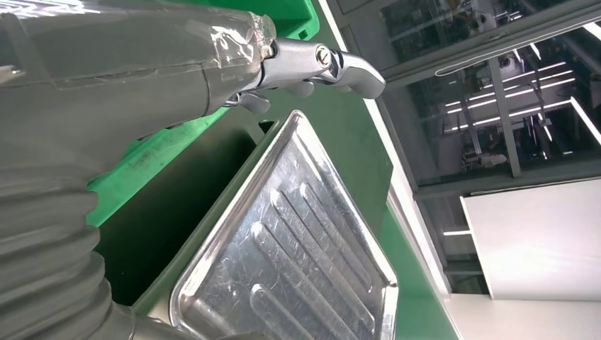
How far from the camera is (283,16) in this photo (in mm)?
335

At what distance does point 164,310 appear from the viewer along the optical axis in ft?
0.572

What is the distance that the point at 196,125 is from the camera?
0.180 metres
